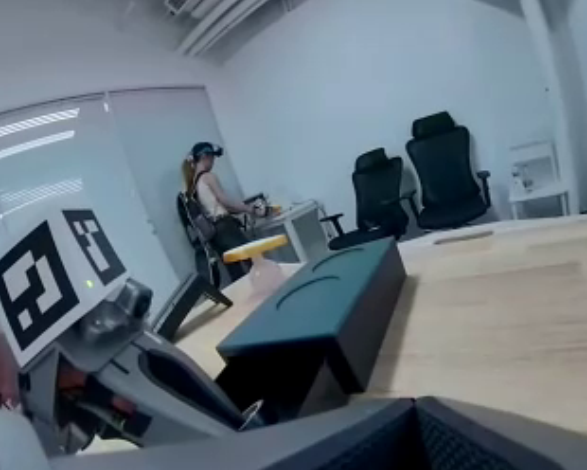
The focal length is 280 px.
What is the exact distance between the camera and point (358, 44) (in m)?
2.288

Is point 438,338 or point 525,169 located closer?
point 438,338

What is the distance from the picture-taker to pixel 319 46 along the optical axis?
8.278ft

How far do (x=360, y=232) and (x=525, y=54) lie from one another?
196.3 centimetres

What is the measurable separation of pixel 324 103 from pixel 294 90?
378 millimetres

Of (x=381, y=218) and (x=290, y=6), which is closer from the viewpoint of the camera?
(x=381, y=218)

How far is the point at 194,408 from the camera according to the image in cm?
18.5

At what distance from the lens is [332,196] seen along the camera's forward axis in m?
2.912

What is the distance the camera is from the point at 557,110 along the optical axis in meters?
1.166

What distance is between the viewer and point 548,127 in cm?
151.9

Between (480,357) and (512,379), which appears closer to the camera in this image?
(512,379)

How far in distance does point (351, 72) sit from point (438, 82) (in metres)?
0.793

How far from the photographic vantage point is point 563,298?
0.188m

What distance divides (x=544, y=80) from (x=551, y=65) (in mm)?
121

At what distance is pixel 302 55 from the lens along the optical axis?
2.657 metres

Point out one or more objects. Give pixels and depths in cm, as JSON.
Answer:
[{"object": "box", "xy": [311, 304], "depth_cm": 30.3}]

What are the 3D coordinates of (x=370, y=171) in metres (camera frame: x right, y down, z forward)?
(0.644, -0.569, 2.459)

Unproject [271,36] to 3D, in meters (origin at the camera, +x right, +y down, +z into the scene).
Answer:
(-0.357, -1.998, 2.808)
